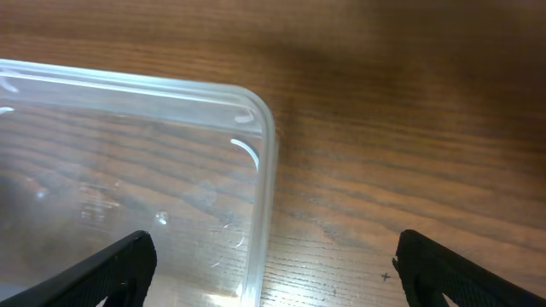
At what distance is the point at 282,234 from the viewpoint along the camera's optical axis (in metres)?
0.210

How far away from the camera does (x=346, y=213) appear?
203 millimetres

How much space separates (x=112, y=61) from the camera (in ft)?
0.788

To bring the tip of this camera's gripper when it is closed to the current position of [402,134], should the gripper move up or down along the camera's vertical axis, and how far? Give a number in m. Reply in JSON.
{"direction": "up", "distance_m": 0.048}

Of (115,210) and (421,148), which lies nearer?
(421,148)

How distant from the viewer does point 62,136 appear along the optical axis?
0.804ft

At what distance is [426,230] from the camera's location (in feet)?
0.635

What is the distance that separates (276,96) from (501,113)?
0.516 ft

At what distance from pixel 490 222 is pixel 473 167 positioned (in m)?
0.038

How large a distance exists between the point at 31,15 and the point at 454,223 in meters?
0.399

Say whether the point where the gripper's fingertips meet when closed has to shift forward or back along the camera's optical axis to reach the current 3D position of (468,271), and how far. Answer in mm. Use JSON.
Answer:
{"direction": "back", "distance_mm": 31}

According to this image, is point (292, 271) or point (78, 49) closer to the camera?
point (292, 271)

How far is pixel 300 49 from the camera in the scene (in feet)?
0.700

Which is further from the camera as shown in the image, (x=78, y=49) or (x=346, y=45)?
(x=78, y=49)

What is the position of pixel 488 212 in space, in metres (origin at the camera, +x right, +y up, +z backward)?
(0.149, -0.041, -0.188)

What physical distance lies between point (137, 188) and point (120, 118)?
6.2 cm

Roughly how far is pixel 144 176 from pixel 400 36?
8.98 inches

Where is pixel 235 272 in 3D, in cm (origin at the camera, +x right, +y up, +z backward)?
(-2.7, -9.3, -21.4)

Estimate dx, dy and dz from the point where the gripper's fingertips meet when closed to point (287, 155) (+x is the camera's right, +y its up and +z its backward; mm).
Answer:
(13, 32, -117)

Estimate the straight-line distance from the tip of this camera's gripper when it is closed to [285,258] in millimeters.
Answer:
123

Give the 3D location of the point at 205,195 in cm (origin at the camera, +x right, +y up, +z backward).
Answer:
(-5.2, -3.5, -22.1)

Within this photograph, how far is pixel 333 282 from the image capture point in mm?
202

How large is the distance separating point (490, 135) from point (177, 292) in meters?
0.261

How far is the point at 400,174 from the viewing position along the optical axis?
19.8 centimetres

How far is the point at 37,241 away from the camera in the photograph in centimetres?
24.5
